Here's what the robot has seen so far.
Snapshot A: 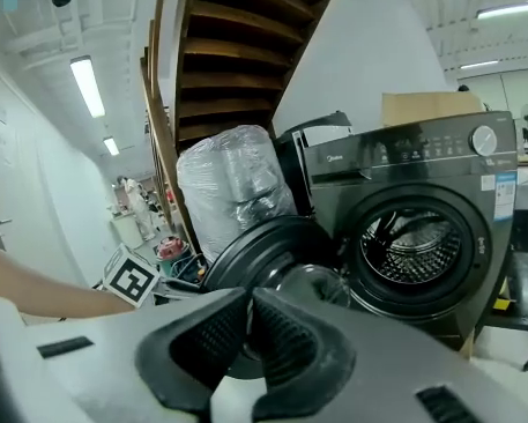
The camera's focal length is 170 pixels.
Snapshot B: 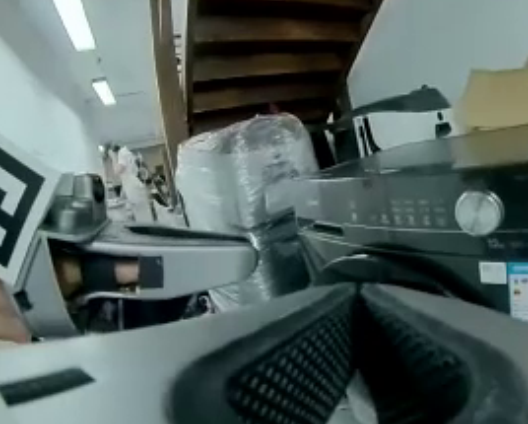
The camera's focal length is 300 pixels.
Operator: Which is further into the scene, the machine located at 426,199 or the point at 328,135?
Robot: The point at 328,135
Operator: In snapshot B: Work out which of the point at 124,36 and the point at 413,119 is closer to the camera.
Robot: The point at 413,119
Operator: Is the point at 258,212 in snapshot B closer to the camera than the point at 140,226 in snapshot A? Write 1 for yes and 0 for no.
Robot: 1
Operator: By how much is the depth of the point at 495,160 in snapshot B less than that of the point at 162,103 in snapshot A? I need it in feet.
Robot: 3.4 ft
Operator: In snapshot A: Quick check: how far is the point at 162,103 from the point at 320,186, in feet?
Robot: 5.6 ft
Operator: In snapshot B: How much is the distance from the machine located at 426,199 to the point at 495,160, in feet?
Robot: 0.4 ft
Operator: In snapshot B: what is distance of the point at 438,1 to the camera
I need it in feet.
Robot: 3.9 ft
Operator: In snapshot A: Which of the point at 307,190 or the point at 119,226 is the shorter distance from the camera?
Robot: The point at 307,190
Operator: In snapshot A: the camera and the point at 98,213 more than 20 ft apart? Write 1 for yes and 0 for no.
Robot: 0
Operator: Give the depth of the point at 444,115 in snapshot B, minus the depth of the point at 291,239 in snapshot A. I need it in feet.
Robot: 2.8 ft
